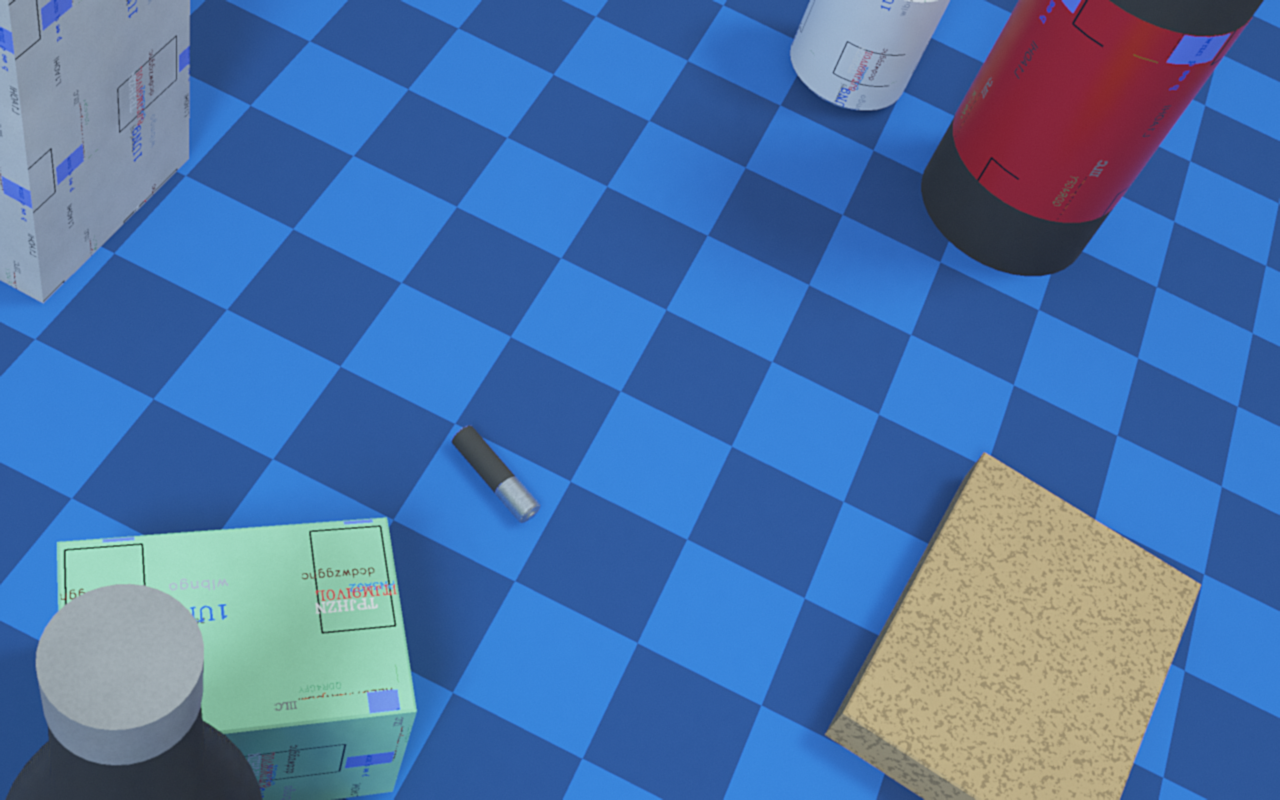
Input: Estimate the real-world distance between point (x=879, y=755) and the box at (x=1017, y=652). In centimetres, please. Digits only.
Output: 7.1
Input: What's the z-distance of point (x=194, y=705) from the camera (centimetres)? Digits only.
Output: 29.5
Input: Straight-line distance, the battery at (x=496, y=474) to point (x=265, y=332) (centimetres)? Digits only.
Output: 11.3
